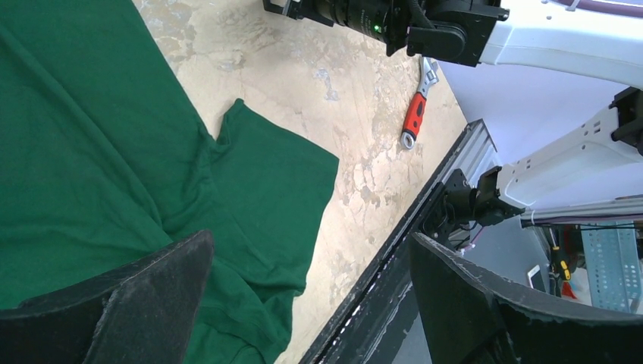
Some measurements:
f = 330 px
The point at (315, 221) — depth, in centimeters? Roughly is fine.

46

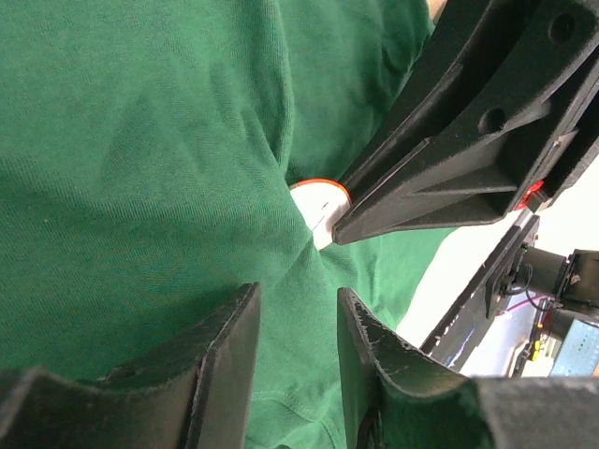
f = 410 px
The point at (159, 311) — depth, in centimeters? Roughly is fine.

14

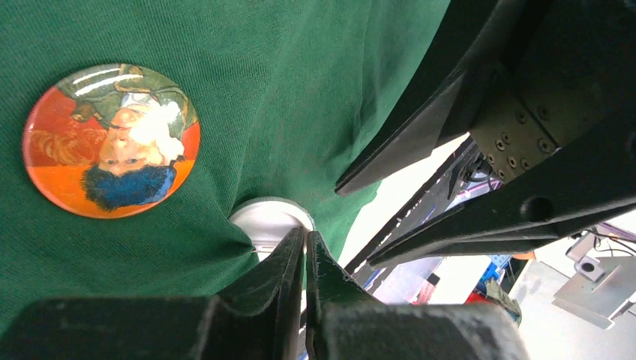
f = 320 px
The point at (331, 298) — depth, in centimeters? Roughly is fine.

7

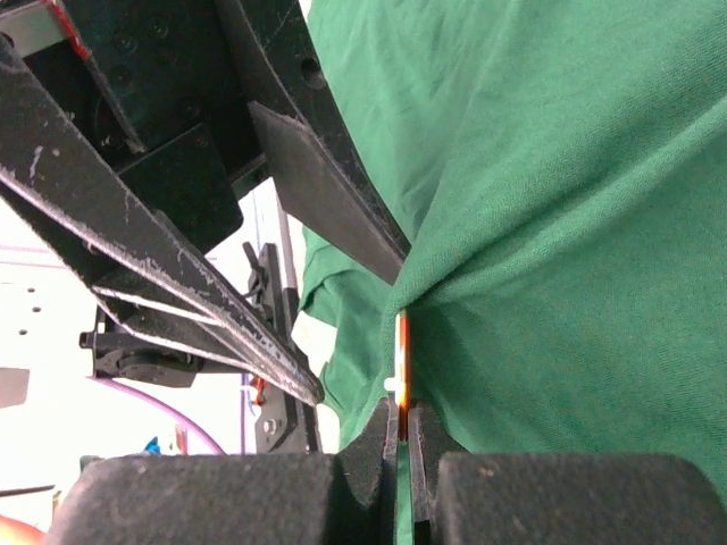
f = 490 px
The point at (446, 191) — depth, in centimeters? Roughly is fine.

15

